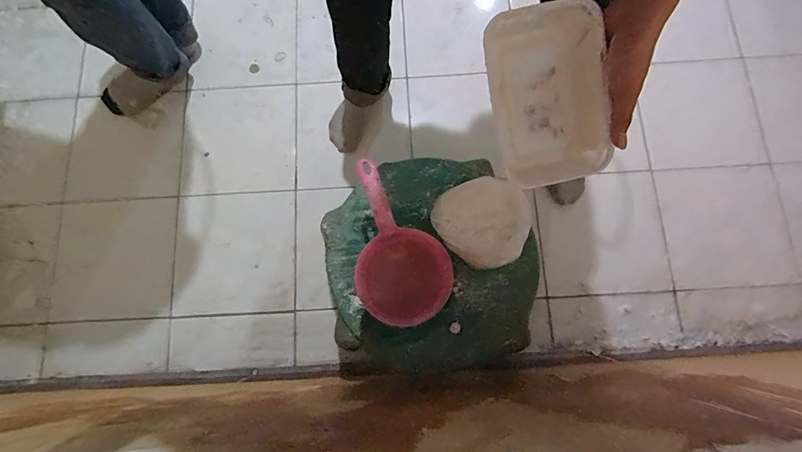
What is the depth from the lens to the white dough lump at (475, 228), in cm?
65.9
